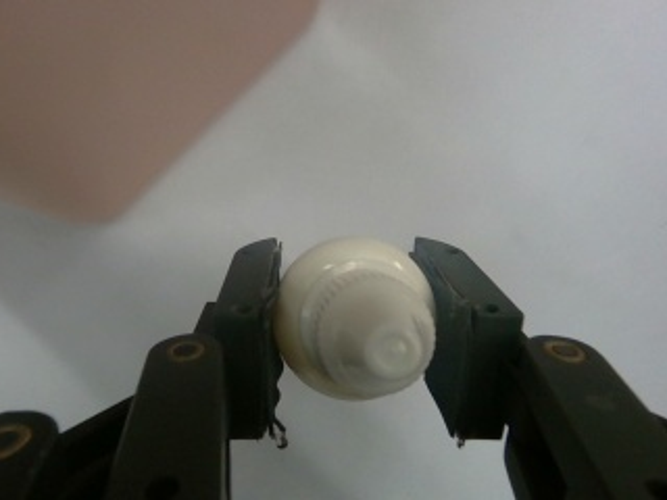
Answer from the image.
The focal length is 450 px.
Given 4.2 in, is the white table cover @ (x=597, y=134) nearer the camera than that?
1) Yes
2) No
2
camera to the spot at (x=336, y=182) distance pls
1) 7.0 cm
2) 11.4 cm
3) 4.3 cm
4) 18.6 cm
4
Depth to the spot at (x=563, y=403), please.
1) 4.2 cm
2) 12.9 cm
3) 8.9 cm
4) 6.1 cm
4
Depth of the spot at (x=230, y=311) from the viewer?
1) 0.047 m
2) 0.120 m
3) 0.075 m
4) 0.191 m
3
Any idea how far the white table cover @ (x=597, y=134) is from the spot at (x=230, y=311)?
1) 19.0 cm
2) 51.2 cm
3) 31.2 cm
1
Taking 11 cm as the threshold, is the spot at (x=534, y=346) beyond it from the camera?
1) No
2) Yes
1
